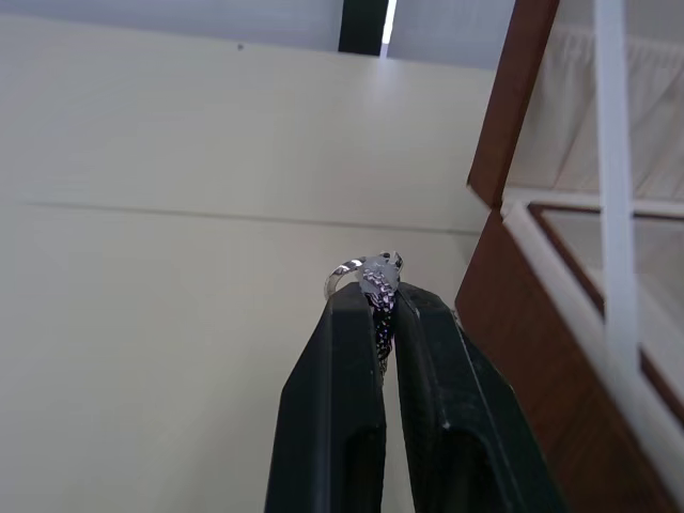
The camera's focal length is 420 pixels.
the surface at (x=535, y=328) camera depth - 13 cm
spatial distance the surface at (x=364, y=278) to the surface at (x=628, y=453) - 7 cm
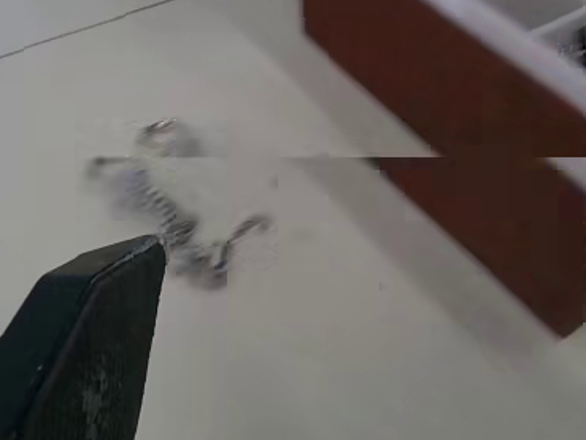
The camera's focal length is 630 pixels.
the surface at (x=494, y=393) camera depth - 16 cm
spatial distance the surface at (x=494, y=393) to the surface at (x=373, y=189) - 8 cm
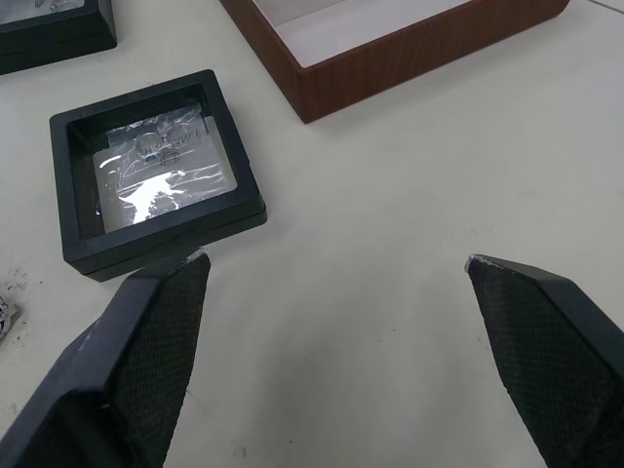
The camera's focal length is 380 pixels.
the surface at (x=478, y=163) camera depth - 15 cm
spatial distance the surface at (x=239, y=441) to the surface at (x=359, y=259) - 7 cm
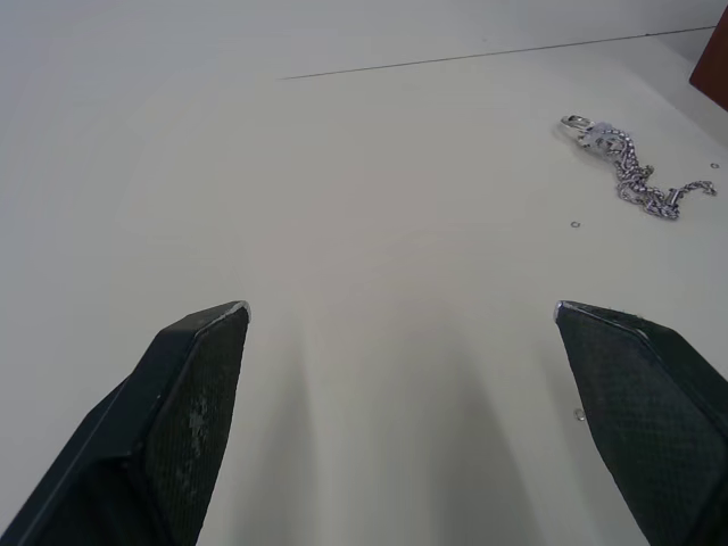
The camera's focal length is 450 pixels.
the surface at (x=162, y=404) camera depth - 6 cm
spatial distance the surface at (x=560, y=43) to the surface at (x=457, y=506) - 27 cm
